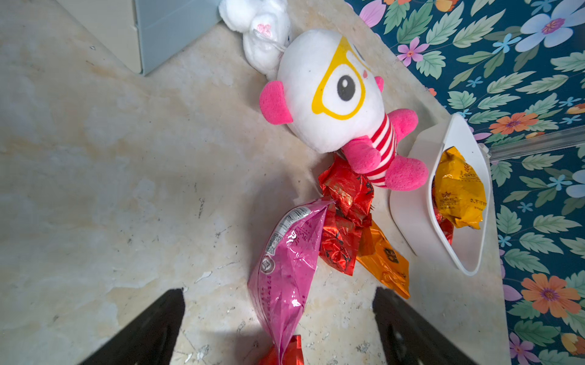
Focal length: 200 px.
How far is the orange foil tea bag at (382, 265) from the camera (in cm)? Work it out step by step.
Actual size ≈ 4.2 cm
Endpoints: (372, 274), (398, 252)
Apparent size = √((398 - 372)² + (274 - 252)²) = 34 px
Depth = focal length · actual size / apparent size = 200 · 4.2 / 34 = 24.7 cm
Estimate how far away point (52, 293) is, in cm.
12.9
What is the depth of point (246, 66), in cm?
22.9
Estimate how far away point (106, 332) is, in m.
0.138
